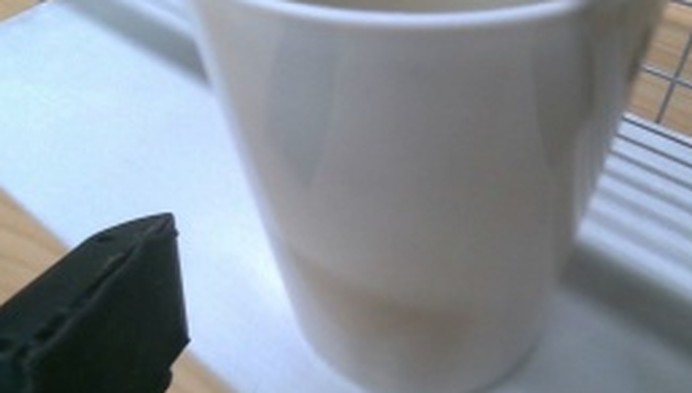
Operator: Any white cup in view? (yes/no)
Robot: Yes.
Operator: I'm trying to figure out if point (x=179, y=92) or point (x=308, y=92) is closer to the camera. Which?
Robot: Point (x=308, y=92).
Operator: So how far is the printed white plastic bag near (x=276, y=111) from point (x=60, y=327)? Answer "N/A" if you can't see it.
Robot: N/A
Operator: Depth reading at point (x=655, y=87)?
Robot: 9.0 inches.
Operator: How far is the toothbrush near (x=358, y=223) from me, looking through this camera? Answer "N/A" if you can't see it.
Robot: N/A
